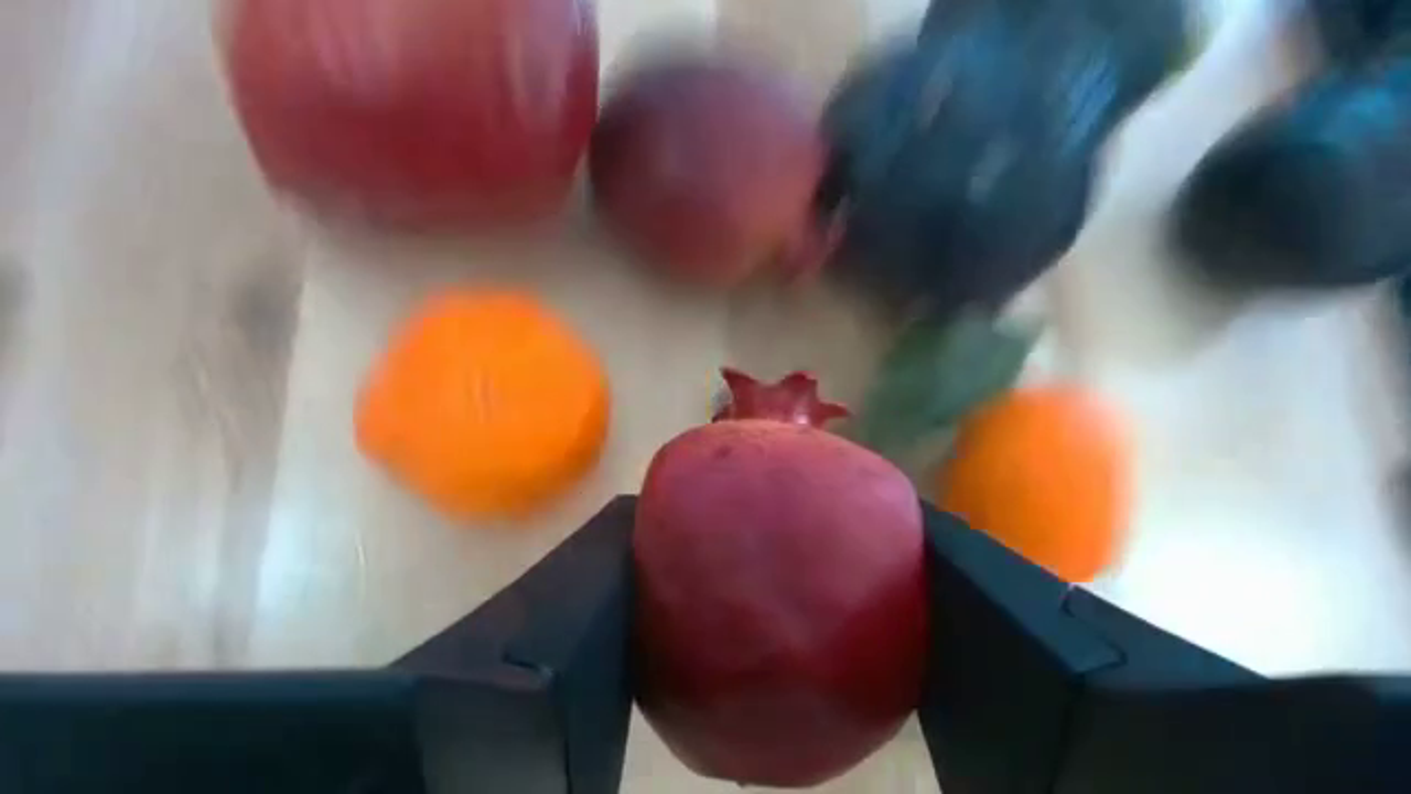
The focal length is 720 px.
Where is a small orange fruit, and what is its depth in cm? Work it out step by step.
Position in the image: (481, 409)
Opposite edges: (396, 335), (581, 474)
Apparent span = √((581 - 396)² + (474 - 335)²) = 231 px
Real span ≈ 4.1 cm
Depth = focal length × real span / apparent span = 720 × 4.1 / 231 = 12.8 cm
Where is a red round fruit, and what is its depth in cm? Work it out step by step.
Position in the image: (708, 155)
Opposite edges: (592, 178), (823, 165)
Apparent span = √((823 - 592)² + (178 - 165)²) = 231 px
Real span ≈ 4.9 cm
Depth = focal length × real span / apparent span = 720 × 4.9 / 231 = 15.3 cm
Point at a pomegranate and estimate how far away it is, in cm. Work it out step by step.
Position in the image: (419, 100)
Opposite edges: (239, 113), (594, 113)
Apparent span = 594 - 239 = 355 px
Real span ≈ 5.8 cm
Depth = focal length × real span / apparent span = 720 × 5.8 / 355 = 11.8 cm
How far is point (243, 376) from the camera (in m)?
0.143
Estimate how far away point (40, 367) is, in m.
0.133
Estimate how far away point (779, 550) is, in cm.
9.3
